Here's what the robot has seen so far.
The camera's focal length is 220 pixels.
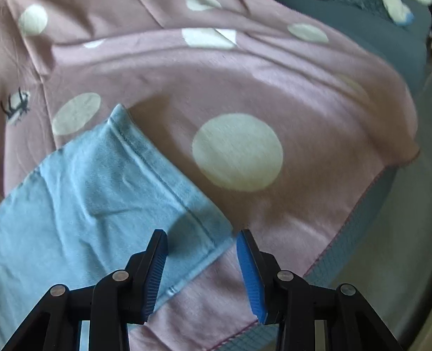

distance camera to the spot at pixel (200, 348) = 0.111 metres
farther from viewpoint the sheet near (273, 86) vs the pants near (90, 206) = The sheet
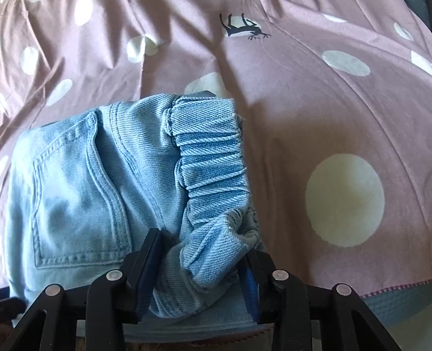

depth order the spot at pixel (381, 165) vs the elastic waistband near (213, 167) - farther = The spot at pixel (381, 165)
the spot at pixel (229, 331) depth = 0.099 metres
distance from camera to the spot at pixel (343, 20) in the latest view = 0.260 metres
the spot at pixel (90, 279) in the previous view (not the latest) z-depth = 0.118 metres
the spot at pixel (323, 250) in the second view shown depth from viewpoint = 0.136 metres
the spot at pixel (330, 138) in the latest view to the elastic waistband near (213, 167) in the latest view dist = 0.121 metres
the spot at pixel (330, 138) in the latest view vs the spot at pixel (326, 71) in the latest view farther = The spot at pixel (326, 71) in the latest view
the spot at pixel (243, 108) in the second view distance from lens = 0.214 metres
